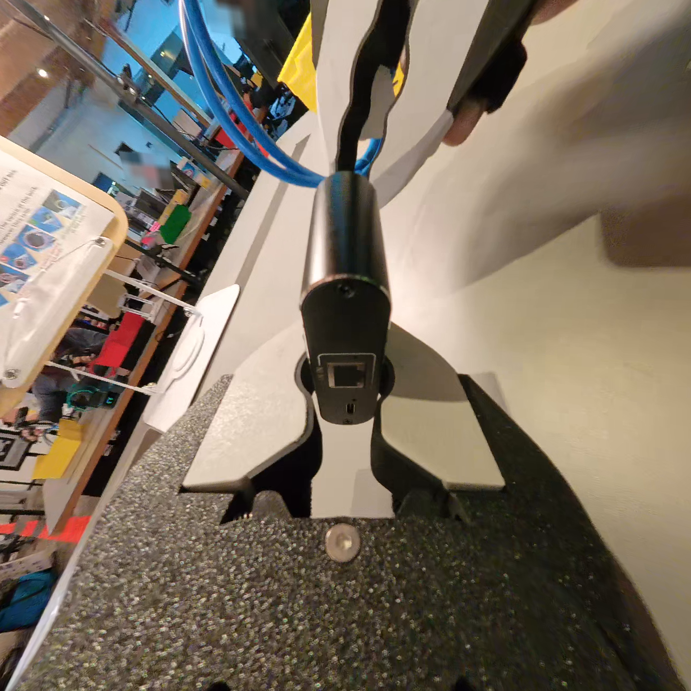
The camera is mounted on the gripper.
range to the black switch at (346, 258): 67 mm
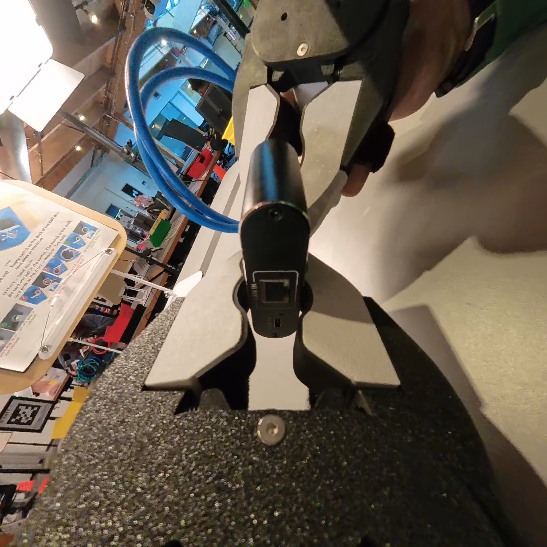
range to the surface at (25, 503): 3649 mm
